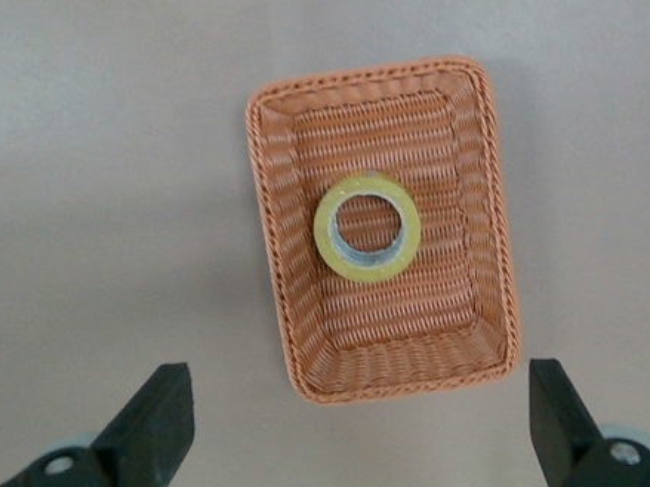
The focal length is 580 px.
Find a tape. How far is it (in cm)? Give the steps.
Pixel: (363, 267)
Opposite edges: (367, 173), (367, 281)
Span in the image = 281 - 173 = 108 px
Physical span: about 11.3 cm
Distance from the camera = focal length * physical span / span in the image = 580 * 11.3 / 108 = 60.7 cm
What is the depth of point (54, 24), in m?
0.612
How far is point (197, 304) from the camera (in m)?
0.649
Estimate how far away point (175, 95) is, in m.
0.621
